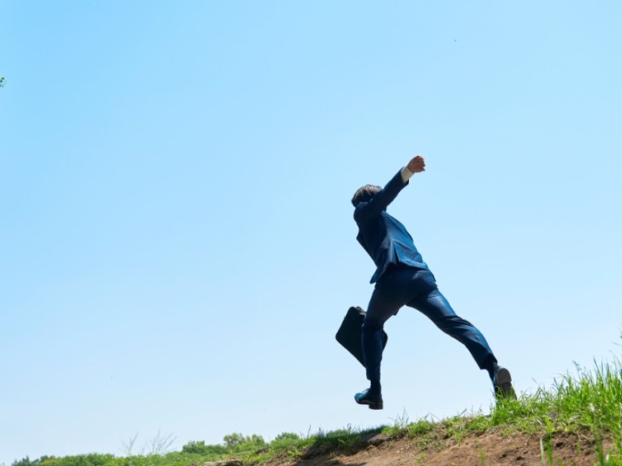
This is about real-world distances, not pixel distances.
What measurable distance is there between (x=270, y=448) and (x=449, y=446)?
2.68m

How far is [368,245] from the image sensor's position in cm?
722

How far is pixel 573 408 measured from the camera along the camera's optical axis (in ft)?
17.0

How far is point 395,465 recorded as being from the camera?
18.9ft

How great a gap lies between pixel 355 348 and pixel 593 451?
134 inches

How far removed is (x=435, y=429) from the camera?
633cm

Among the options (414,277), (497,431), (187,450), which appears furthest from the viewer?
(187,450)

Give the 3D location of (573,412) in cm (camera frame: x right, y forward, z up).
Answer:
(196, 513, -134)

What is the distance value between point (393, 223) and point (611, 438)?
128 inches

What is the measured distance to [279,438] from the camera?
27.9 feet

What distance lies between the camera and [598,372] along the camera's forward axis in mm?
5278

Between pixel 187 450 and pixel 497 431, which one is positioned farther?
pixel 187 450

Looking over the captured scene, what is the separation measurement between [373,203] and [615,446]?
3.41 metres

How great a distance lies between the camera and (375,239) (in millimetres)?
7062

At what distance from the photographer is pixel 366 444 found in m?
6.75

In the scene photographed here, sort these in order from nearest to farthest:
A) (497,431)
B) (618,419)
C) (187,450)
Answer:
(618,419) < (497,431) < (187,450)

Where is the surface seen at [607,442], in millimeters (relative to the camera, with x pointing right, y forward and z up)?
(1939, 4479, -1367)

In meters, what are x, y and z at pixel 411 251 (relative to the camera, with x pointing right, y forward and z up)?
(1.02, 6.99, -0.18)

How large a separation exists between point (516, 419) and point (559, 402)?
37cm

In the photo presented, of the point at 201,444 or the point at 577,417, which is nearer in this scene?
the point at 577,417

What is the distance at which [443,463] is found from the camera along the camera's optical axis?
5.22 meters

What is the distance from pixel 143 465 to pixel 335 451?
103 inches

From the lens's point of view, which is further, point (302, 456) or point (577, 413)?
point (302, 456)
